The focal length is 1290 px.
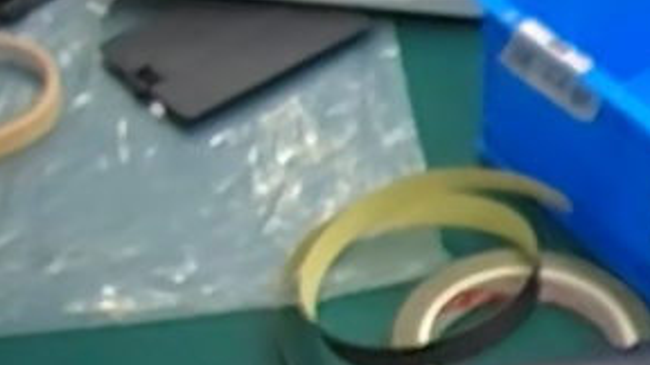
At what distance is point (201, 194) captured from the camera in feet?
1.932

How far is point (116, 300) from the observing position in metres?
0.540

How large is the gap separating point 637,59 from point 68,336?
296 mm

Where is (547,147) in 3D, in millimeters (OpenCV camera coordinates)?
(94, -15, 550)

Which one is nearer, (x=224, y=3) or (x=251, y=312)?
(x=251, y=312)

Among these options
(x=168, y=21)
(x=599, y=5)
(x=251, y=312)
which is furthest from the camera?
(x=168, y=21)

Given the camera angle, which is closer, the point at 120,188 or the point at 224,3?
the point at 120,188

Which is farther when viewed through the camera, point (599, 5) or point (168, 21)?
point (168, 21)

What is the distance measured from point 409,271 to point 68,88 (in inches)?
8.53

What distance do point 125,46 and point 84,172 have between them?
0.334 feet

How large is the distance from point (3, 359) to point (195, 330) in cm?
8.4

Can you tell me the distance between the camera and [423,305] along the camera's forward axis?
0.506 m

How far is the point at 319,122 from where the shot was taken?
620mm

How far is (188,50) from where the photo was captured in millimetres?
677

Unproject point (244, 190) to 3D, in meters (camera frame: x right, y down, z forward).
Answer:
(-0.036, 0.004, 0.586)

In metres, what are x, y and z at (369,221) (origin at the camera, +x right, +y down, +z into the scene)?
(0.019, 0.017, 0.556)

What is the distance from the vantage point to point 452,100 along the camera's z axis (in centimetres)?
68.8

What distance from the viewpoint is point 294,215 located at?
1.880 ft

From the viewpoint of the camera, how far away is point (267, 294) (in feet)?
1.746

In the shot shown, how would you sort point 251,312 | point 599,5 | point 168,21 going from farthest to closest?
point 168,21, point 599,5, point 251,312

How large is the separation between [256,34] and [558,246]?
0.733 feet

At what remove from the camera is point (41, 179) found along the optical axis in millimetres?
608

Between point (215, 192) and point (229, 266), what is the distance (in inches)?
1.87
